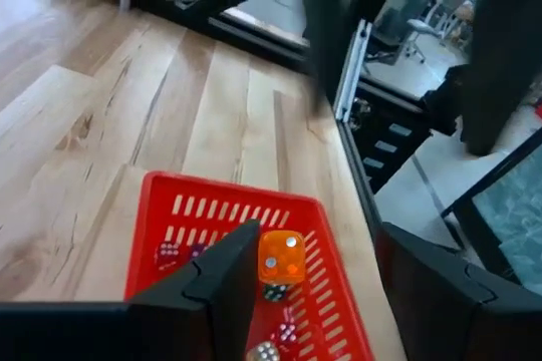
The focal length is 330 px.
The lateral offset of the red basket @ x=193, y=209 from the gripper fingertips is 6.9 cm to the left.
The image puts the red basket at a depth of 19.9 cm.
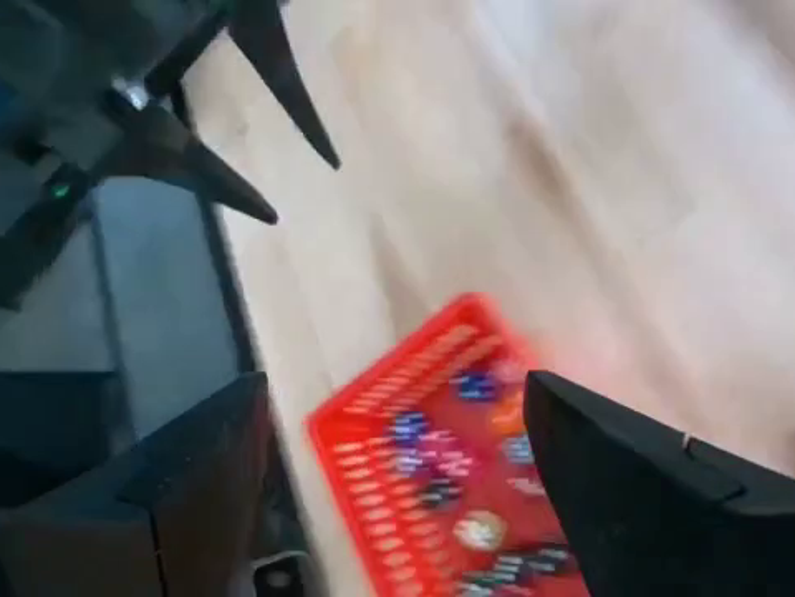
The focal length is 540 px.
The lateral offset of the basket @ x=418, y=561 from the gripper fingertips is 1.9 cm to the right.
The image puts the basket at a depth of 25.5 cm.
